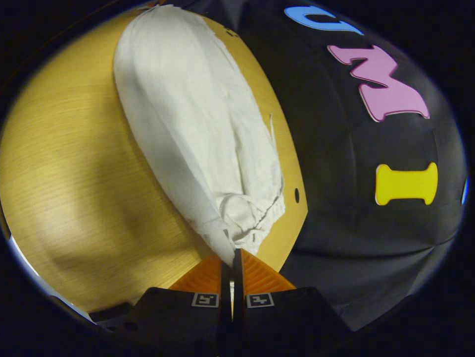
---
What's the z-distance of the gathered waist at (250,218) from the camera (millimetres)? About 239 millimetres.
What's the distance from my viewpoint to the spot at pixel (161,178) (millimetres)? It's about 136 millimetres away.
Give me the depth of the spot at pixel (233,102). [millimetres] Its depth is about 262 millimetres.
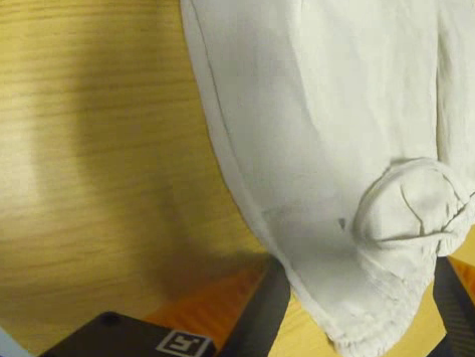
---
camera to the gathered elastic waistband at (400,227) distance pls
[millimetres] Depth: 194 millimetres.
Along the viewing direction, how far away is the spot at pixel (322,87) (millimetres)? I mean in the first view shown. The depth is 420 millimetres.
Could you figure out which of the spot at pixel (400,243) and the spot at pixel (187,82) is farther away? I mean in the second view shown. That's the spot at pixel (400,243).
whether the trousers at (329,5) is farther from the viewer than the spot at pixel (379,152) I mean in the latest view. No.
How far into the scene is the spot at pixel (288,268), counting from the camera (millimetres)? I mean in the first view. I'd estimate 549 millimetres.
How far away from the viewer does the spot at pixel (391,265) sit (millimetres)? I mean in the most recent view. I'd say 190 millimetres.
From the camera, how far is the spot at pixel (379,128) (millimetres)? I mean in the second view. Maybe 179 millimetres.
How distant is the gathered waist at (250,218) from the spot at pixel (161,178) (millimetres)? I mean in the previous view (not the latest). Somewhere around 156 millimetres.
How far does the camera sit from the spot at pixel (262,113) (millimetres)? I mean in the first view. The spot at pixel (262,113) sits about 386 millimetres away.
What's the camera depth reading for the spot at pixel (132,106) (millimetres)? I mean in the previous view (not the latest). About 111 millimetres.
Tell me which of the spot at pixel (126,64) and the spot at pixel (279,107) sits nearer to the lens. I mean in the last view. The spot at pixel (126,64), it seems.
